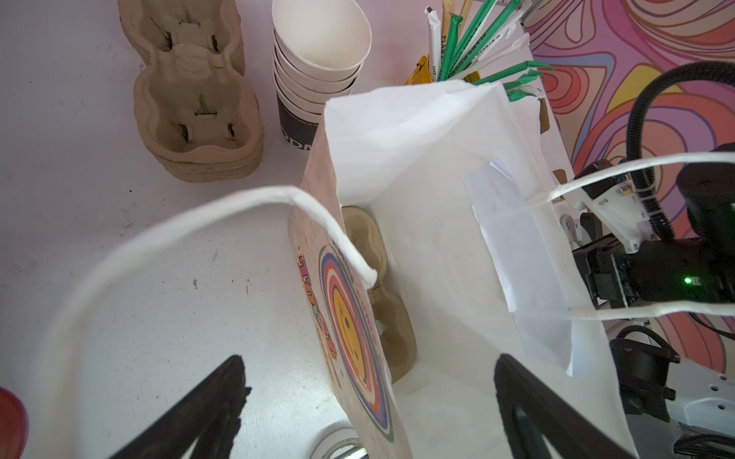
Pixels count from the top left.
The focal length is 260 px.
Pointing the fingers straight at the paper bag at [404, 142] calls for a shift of 2.6 centimetres right and 5.4 centimetres up.
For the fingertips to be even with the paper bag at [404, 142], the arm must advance 13.1 centimetres.
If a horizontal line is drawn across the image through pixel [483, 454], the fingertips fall above it.
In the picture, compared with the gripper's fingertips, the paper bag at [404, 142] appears higher.
